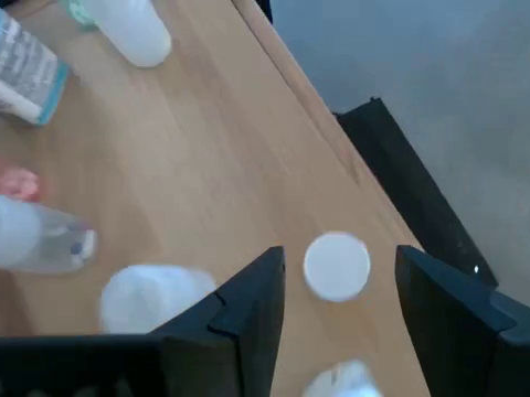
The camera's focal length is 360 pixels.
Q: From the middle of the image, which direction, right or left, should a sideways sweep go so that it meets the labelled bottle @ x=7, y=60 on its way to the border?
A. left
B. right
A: A
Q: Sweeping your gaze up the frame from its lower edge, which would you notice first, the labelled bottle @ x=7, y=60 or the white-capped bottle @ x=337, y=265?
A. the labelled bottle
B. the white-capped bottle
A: B
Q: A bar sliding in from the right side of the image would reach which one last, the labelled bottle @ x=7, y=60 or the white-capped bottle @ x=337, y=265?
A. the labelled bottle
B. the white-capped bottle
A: A
